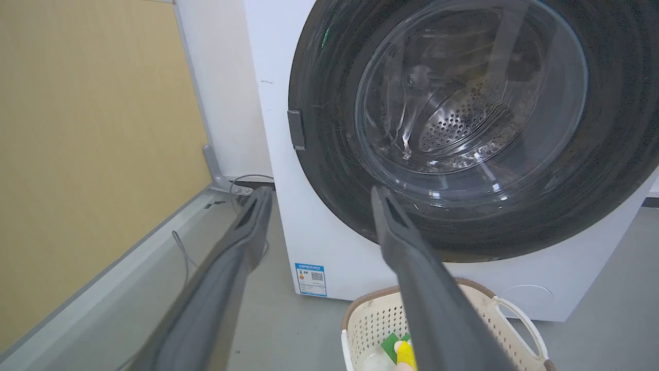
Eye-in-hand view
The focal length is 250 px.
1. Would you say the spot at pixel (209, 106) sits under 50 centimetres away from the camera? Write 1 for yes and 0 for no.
0
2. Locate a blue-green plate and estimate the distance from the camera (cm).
no blue-green plate visible
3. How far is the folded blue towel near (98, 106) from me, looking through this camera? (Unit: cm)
not visible
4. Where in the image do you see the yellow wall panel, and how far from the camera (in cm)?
(93, 129), 64.6 centimetres
